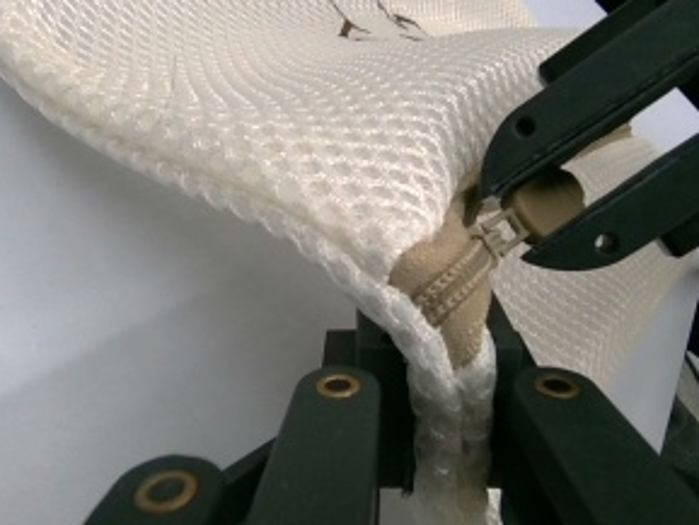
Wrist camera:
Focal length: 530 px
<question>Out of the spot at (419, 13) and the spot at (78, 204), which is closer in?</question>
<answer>spot at (78, 204)</answer>
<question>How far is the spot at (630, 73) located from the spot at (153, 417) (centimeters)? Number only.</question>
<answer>9.6</answer>
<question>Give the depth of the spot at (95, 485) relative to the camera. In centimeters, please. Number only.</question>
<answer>8.3</answer>
